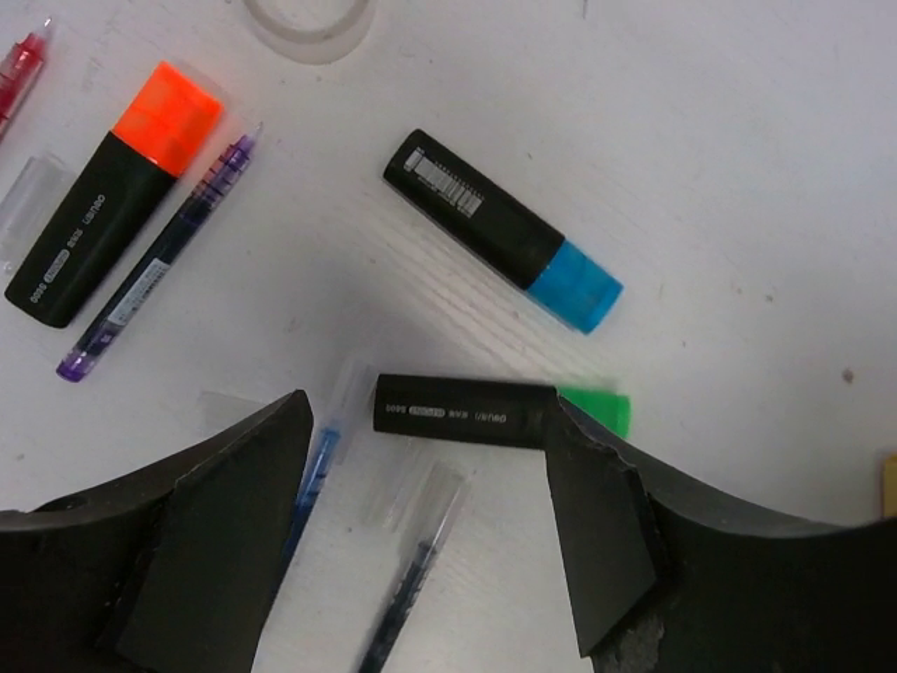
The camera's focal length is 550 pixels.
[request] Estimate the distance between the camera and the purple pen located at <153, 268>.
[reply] 21 cm
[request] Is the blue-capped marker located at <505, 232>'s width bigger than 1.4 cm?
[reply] Yep
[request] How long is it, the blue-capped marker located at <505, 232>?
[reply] 10 cm
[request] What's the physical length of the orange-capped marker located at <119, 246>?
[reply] 10 cm
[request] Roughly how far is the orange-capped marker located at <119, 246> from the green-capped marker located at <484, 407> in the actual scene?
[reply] 15 cm
